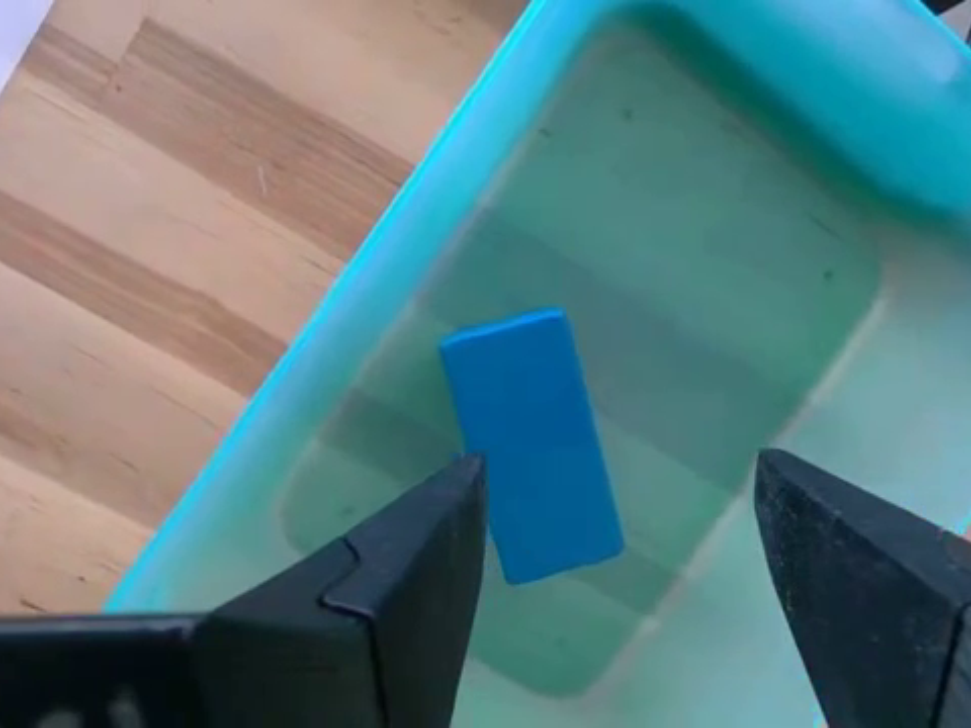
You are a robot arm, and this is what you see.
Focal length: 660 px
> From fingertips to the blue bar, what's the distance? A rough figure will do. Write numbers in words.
Forty-eight millimetres
